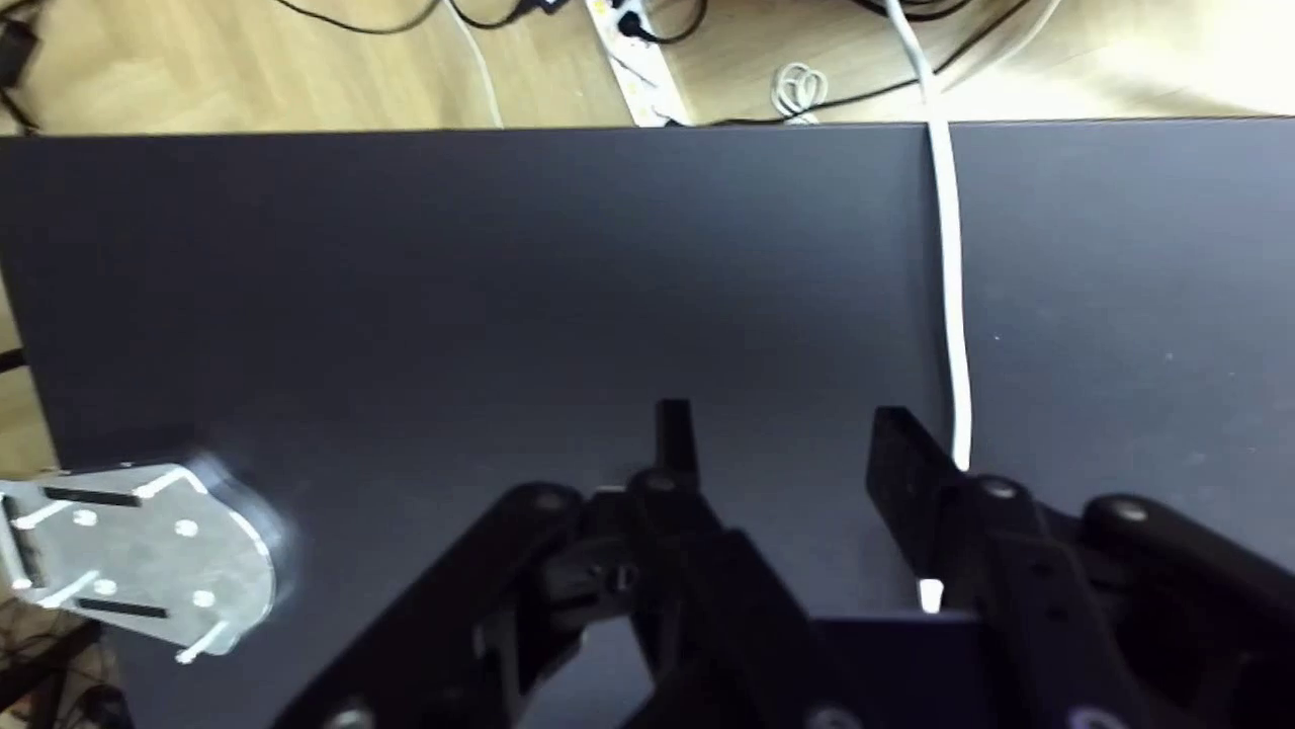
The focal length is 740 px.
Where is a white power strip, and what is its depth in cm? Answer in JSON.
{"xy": [635, 57], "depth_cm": 118.9}
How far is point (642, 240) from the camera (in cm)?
49.1
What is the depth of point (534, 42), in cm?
125.9
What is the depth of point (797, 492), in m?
0.529
